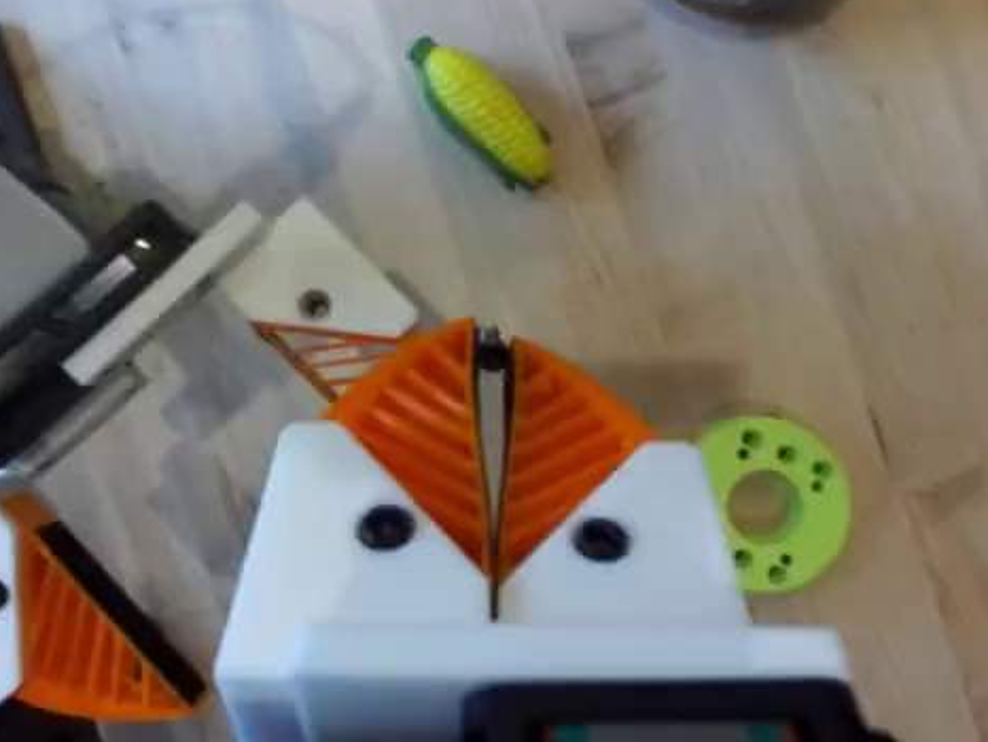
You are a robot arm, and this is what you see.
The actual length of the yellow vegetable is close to 9.9cm.
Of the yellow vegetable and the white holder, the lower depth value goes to the white holder.
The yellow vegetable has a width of 3.6cm.
